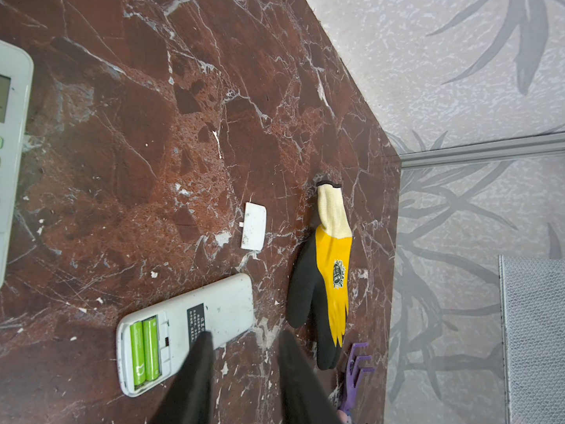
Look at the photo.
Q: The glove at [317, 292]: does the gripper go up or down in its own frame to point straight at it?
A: It's down.
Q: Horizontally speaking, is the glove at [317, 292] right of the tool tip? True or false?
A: true
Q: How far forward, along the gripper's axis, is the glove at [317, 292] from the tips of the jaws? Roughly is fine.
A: About 21 centimetres, forward only.
